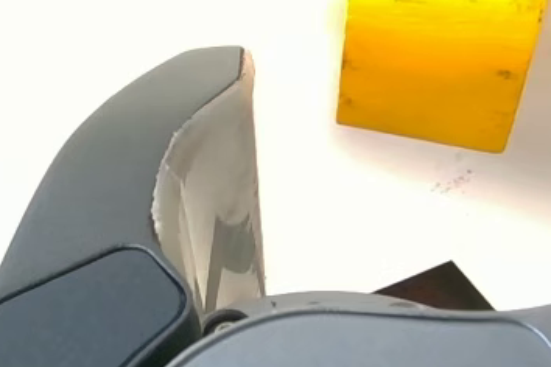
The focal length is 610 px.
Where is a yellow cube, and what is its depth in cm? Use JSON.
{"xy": [444, 14], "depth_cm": 12.9}
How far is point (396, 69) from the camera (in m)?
0.139
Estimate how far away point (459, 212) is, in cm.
20.1
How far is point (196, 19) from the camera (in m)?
0.199
